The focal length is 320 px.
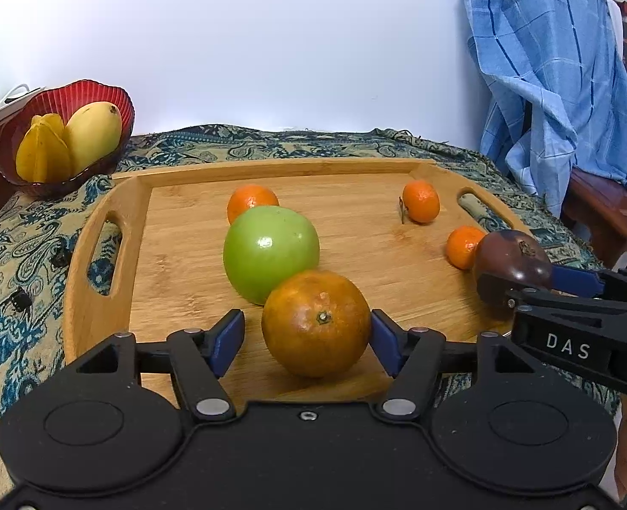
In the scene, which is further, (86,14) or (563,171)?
(563,171)

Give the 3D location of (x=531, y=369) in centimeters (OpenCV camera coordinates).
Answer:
(5.9, 3.2, 6.8)

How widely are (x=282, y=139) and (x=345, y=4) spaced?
0.316 m

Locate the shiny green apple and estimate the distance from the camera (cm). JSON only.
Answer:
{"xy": [271, 252], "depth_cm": 17.1}

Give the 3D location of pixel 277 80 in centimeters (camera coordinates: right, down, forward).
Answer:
(-6.8, -33.5, 54.6)

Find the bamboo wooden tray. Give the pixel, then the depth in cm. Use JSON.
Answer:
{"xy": [96, 318], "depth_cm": 15.0}

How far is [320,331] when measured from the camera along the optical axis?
0.138 meters

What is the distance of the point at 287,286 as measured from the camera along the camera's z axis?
0.150 metres

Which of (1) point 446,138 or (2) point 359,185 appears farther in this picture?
(1) point 446,138

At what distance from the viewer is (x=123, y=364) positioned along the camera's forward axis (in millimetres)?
74

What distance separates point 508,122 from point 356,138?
0.408 metres

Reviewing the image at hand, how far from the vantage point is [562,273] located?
0.585 ft

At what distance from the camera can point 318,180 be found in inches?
13.31

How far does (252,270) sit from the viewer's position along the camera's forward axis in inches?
6.78

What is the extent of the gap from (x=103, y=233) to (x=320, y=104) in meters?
0.502

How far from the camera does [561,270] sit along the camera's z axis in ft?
0.589

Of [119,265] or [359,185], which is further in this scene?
[359,185]

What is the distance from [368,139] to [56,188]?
1.639 ft

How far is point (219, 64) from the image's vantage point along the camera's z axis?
0.498 metres
